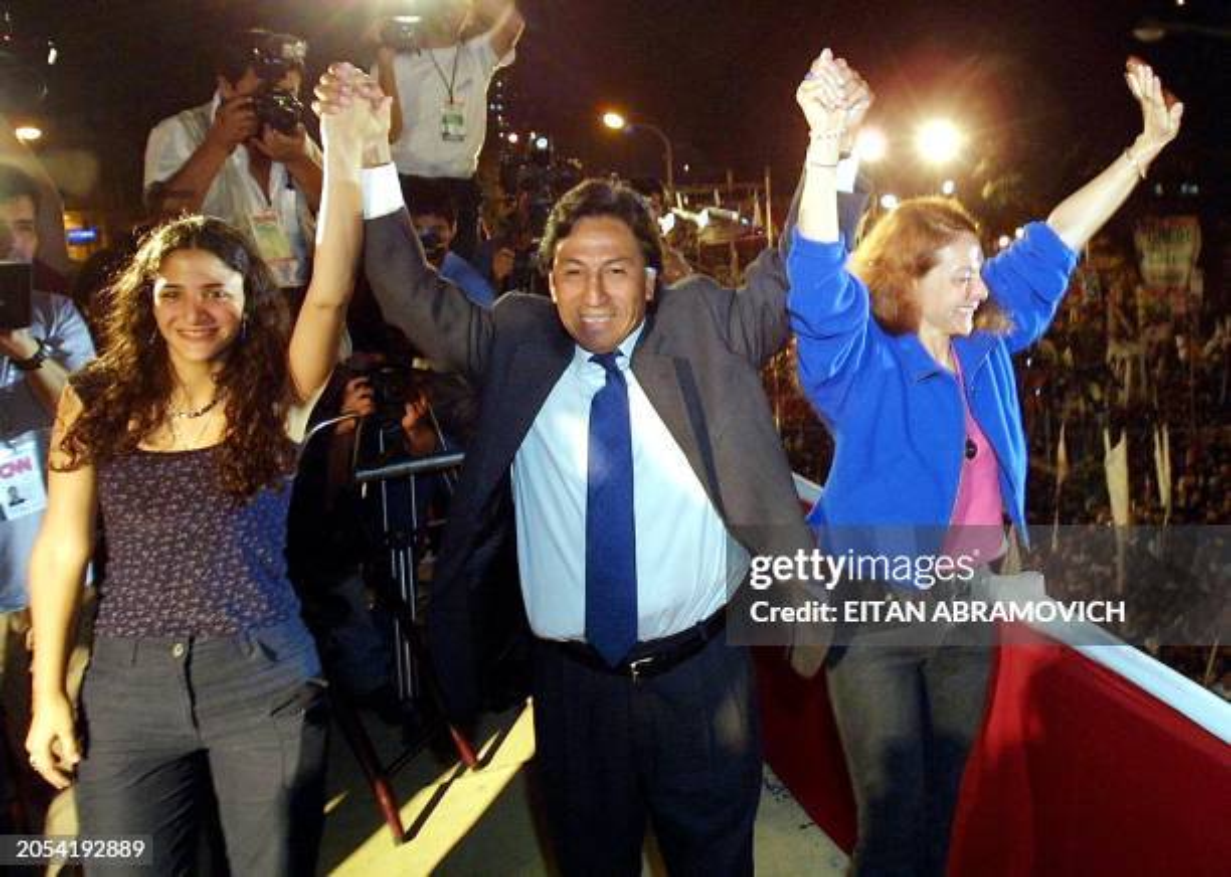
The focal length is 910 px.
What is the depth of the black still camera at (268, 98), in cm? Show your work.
Endpoints: (277, 33), (273, 129)
Real span ≈ 33.7 cm
Apparent span = sqrt((277 - 273)^2 + (129 - 33)^2) = 96 px
Distance from the camera = focal length * real span / apparent span = 910 * 33.7 / 96 = 319.4 cm
